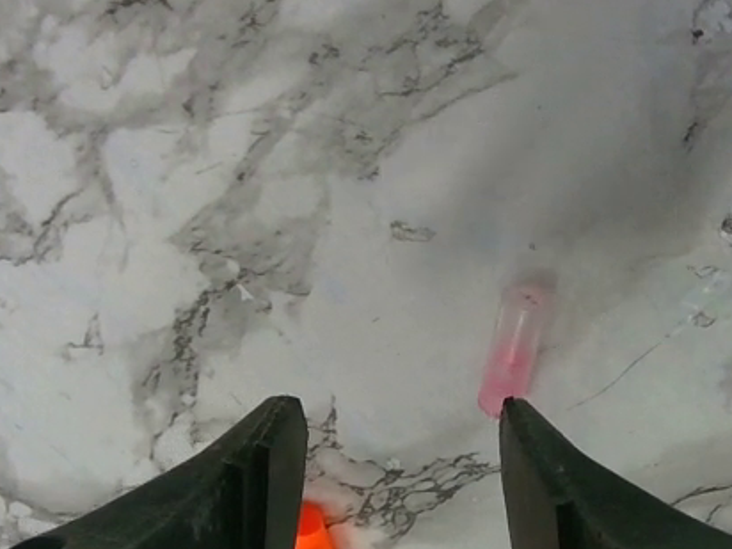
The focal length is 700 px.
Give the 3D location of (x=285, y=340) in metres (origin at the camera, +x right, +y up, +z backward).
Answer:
(-0.025, -0.021, -0.223)

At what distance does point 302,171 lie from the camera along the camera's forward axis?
0.190 metres

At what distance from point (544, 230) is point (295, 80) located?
0.072m

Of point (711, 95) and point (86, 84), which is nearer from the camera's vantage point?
point (711, 95)

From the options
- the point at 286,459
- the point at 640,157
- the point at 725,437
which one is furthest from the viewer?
the point at 725,437

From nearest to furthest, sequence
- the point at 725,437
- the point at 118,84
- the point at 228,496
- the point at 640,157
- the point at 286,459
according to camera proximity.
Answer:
the point at 228,496 → the point at 286,459 → the point at 640,157 → the point at 725,437 → the point at 118,84

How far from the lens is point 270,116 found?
0.186 meters

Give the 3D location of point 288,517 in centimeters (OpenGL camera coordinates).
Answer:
(-1.4, -4.6, -12.9)

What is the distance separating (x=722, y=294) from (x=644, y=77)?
56mm

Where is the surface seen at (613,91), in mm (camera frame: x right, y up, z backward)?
(54, 40, -149)

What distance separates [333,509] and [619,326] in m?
0.135

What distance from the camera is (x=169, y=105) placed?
0.644ft

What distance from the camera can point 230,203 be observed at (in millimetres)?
205

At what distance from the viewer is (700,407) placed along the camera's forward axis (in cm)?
17.7

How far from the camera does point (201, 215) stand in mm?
211

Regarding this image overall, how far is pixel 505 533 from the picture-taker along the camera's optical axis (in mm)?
228

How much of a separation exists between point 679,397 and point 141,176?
0.541 feet

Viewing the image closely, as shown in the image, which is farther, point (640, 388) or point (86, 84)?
point (86, 84)

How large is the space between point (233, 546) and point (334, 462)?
15.3 centimetres

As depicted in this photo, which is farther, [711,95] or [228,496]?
[711,95]

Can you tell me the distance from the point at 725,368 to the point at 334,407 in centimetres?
12.0

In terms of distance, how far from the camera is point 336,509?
25.6cm

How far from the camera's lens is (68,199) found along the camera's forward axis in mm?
229
